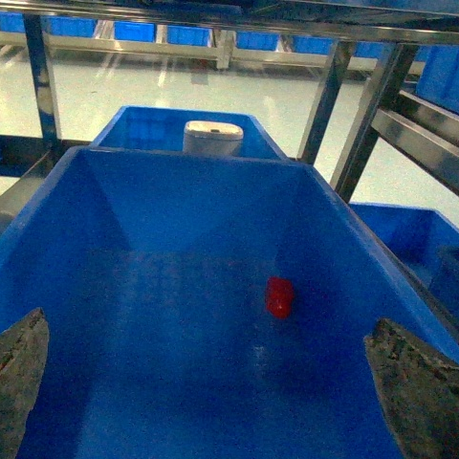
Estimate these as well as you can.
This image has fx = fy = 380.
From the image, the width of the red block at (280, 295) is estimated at 39 millimetres.
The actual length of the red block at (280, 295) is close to 59 millimetres.
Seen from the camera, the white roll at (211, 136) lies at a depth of 829 millimetres.
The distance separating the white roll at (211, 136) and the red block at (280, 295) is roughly 434 millimetres.
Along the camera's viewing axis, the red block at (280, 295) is 521 millimetres out.
